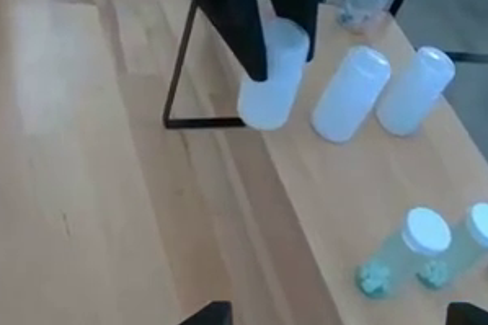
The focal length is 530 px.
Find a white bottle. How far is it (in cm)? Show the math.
Location: (359, 79)
Edge pixels: (325, 136), (376, 53)
Apparent span = √((376 - 325)² + (136 - 53)²) = 97 px
Physical span ≈ 6.6 cm
Distance = focal length · physical span / apparent span = 530 · 6.6 / 97 = 36.1 cm
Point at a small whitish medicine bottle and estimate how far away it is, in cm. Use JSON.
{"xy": [421, 239], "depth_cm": 27.0}
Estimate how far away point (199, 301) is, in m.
0.44
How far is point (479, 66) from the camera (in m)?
2.59
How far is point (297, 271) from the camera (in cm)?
49.2
